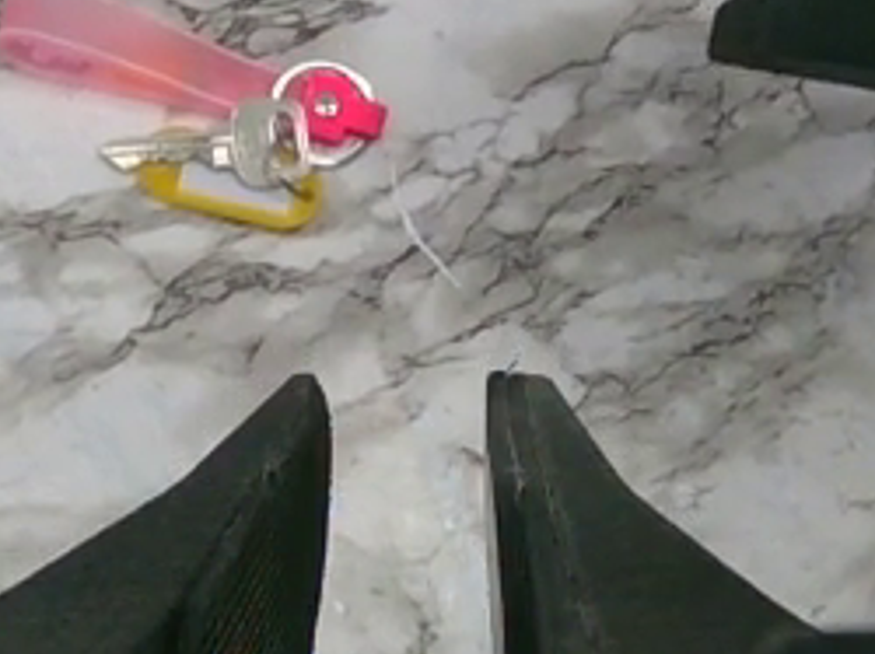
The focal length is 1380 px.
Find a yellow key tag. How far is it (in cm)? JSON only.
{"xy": [201, 190], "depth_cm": 35.9}
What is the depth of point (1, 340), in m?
0.33
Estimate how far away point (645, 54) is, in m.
0.42
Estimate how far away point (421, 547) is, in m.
0.34
